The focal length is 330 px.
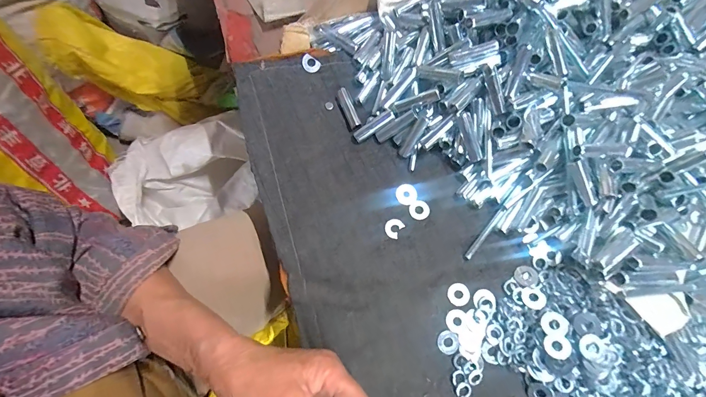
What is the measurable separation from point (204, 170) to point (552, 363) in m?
0.71

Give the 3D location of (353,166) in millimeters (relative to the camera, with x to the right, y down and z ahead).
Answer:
(0, -31, 325)

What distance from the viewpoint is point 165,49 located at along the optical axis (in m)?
0.77

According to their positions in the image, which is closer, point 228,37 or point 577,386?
point 577,386

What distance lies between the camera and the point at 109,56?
695mm

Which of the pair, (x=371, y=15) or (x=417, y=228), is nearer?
(x=417, y=228)

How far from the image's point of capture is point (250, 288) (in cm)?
34.3

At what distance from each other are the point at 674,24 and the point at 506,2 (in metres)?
0.17

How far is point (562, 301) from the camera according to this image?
280 millimetres

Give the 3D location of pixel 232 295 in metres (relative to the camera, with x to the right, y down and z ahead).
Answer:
(-0.123, 0.099, 0.339)

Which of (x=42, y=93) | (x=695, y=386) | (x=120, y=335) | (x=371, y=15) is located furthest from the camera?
(x=42, y=93)

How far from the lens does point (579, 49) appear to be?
0.34m

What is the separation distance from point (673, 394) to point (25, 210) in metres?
0.51

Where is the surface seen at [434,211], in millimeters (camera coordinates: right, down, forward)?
(77, 13, 313)

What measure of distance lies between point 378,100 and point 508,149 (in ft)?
0.43

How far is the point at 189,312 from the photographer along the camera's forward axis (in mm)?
271

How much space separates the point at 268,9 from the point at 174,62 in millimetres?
543

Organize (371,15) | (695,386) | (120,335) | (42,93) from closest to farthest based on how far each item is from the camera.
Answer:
(120,335)
(695,386)
(371,15)
(42,93)

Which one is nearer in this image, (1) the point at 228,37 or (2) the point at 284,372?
(2) the point at 284,372

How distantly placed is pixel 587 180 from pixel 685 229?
9.2 centimetres

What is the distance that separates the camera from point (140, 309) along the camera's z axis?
0.887 feet

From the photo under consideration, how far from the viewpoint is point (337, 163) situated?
1.072 ft

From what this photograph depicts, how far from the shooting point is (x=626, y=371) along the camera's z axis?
10.07 inches
